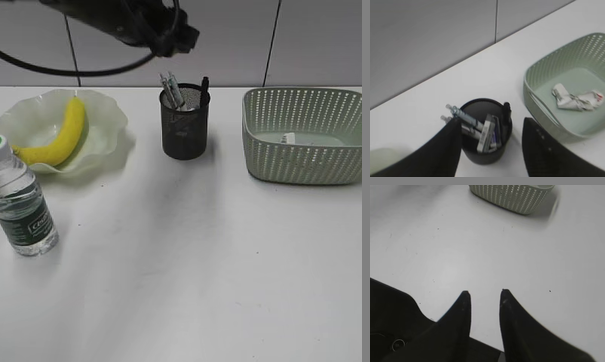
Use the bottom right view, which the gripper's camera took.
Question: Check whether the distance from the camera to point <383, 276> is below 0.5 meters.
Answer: yes

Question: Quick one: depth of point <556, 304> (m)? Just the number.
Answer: 0.342

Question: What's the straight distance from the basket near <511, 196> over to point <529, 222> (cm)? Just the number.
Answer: 7.8

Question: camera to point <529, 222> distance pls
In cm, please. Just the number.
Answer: 42.5

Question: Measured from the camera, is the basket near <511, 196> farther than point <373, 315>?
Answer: no

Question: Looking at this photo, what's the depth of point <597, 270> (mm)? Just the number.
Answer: 385

